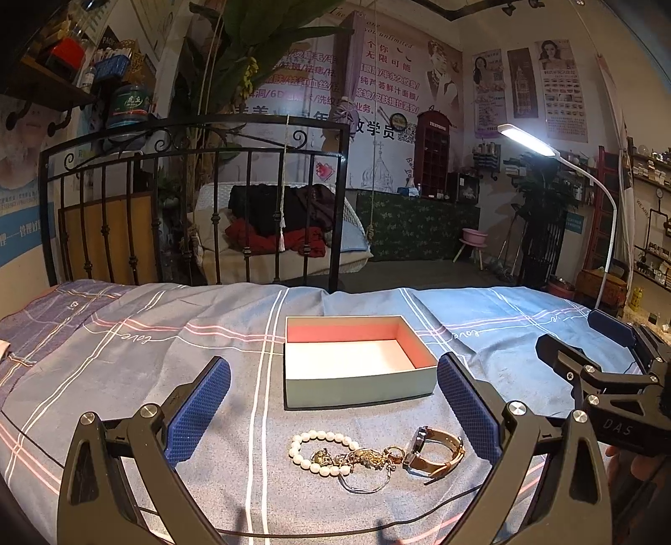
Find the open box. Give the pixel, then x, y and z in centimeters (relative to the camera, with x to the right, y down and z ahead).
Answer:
(357, 386), at (2.6, 12.0, 28.3)

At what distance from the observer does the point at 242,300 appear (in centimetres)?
51.6

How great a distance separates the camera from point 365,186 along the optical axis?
109.77 inches

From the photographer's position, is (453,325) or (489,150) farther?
(489,150)

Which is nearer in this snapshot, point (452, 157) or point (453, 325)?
point (453, 325)

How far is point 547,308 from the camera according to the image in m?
0.565

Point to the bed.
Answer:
(105, 336)

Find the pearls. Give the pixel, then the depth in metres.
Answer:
(321, 453), 0.213 metres

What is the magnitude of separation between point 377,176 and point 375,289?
5.022ft

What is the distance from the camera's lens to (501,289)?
0.687 meters

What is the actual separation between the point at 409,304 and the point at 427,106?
11.079 feet

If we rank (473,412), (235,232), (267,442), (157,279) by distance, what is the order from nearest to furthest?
(473,412) < (267,442) < (157,279) < (235,232)

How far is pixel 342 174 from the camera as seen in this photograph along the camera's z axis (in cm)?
91.0

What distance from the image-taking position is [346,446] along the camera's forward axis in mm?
229

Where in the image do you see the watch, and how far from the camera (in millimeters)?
(436, 453), 214 millimeters

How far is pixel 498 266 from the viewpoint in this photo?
2.643 meters

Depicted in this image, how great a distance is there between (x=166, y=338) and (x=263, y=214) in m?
1.289

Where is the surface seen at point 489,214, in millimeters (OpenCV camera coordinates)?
(2063, -918, 2913)

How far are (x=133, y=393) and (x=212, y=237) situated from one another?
1.336m

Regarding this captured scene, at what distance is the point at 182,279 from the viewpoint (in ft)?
5.683

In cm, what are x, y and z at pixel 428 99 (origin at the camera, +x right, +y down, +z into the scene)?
(125.4, -245.7, 265.8)
